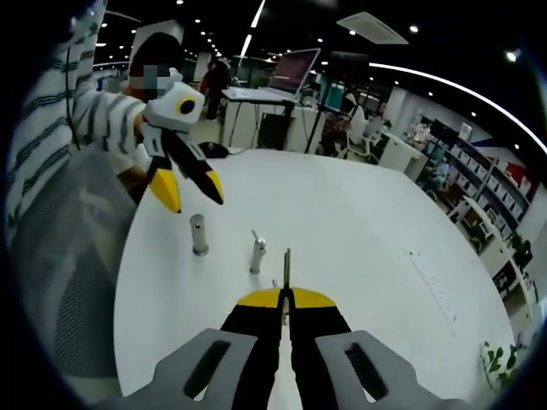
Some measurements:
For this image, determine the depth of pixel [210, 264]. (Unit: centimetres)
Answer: 23.8
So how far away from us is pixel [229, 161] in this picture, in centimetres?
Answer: 48.1
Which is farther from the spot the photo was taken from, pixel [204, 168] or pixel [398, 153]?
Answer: pixel [398, 153]
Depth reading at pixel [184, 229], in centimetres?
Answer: 27.0
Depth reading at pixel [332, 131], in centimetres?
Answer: 212.4
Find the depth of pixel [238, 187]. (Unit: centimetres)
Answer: 39.5
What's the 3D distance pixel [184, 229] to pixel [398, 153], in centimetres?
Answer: 342.6
